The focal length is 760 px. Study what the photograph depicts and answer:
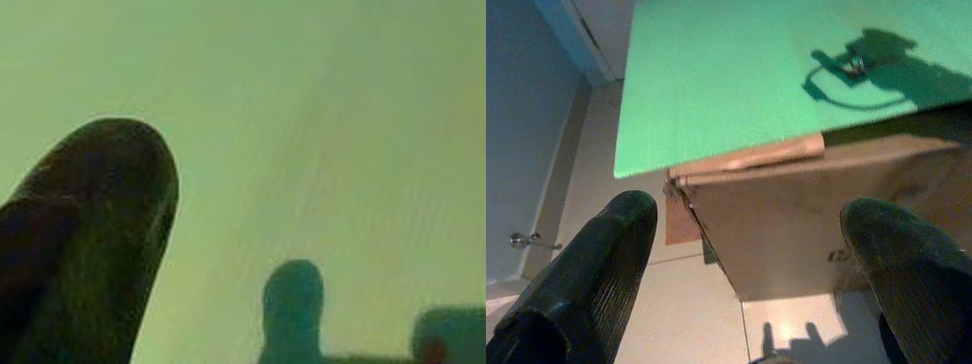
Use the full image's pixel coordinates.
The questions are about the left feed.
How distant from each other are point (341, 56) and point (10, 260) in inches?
6.74

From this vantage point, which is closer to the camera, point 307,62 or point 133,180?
point 133,180

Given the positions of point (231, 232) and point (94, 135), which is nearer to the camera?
point (94, 135)

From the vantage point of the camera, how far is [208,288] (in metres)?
0.19

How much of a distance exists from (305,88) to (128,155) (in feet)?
0.45

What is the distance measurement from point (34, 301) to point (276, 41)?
0.576 feet

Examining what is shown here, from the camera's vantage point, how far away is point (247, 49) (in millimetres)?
232

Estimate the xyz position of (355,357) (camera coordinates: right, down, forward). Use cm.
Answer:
(2.7, 4.1, 18.1)

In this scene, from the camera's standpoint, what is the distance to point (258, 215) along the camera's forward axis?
7.97 inches

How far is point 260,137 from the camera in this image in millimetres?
215

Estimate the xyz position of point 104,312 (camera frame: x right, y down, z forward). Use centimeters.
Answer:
(-1.4, 1.3, 8.0)

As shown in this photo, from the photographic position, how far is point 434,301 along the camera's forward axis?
18.7cm

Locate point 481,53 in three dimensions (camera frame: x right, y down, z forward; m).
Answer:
(0.073, -0.040, 0.225)

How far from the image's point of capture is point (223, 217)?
0.20m

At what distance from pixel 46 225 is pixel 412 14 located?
7.29 inches

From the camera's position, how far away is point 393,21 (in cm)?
23.4

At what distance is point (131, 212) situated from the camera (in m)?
0.09

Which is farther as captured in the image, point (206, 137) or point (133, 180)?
point (206, 137)

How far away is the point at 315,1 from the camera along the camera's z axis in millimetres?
241

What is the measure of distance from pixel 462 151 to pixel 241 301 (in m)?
0.07

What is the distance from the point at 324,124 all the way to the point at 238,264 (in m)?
0.05
